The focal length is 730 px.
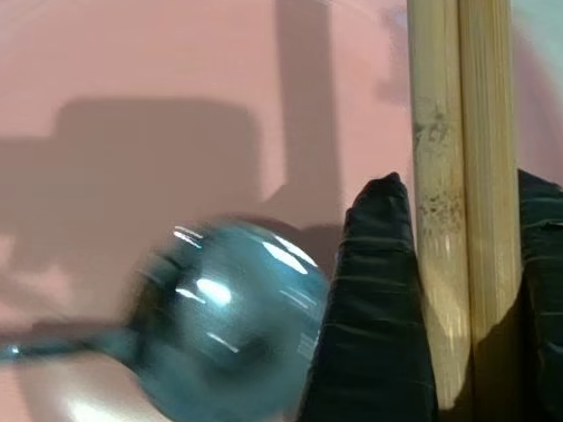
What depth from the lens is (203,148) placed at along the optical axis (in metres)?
0.204

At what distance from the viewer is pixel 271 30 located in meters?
0.207

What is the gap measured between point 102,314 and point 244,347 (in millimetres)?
39

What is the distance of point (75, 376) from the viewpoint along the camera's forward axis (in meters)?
0.197

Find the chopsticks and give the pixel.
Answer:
(465, 52)

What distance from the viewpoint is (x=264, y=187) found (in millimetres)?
202

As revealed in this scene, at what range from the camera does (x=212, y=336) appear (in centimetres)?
18.9

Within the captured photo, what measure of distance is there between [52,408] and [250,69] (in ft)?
0.341

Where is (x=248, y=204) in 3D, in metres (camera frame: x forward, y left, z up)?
(0.201, 0.008, 0.002)

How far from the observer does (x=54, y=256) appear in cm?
20.1

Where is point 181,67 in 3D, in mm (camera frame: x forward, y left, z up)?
(206, 27, 39)

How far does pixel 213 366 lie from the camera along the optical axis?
0.189 meters

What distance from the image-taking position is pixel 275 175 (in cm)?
20.2

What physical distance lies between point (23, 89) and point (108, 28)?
28mm
